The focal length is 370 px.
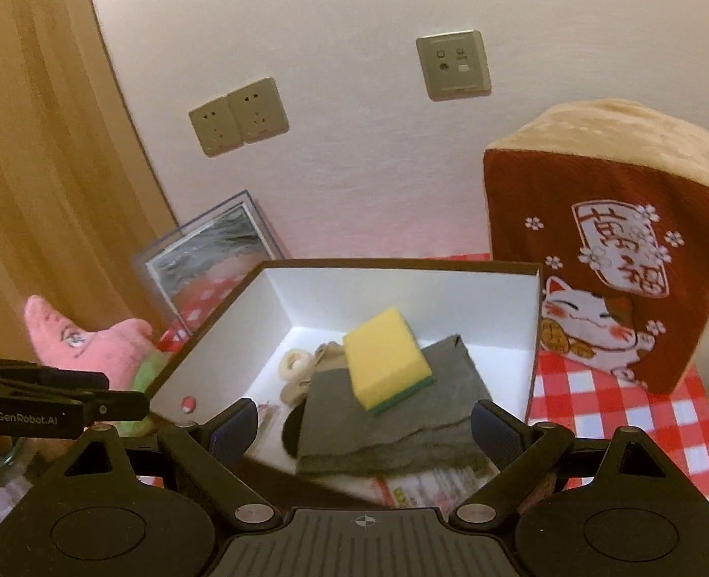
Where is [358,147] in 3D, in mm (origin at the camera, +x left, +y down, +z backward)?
(-6, -207, -531)

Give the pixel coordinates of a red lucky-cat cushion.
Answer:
(614, 262)

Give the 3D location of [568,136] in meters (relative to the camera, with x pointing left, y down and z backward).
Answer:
(-0.182, -0.134, -0.269)

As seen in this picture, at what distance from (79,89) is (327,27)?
17.05 inches

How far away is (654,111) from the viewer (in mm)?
277

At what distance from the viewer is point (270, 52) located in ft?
1.538

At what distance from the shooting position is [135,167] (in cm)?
59.5

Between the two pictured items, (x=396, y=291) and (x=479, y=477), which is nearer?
(x=479, y=477)

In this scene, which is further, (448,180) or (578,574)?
(448,180)

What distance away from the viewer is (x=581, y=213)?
26.7 centimetres

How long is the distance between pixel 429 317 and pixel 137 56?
65.5 centimetres

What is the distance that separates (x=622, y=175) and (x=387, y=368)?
262mm

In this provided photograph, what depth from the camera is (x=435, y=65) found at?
1.395ft

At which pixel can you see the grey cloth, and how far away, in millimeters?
(391, 414), 336 millimeters

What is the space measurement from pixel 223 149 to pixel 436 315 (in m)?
0.442

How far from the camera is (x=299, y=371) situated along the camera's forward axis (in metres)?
0.463

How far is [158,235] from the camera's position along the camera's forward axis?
0.652 m

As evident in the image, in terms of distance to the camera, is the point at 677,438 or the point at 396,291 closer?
the point at 677,438

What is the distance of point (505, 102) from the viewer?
0.431 m
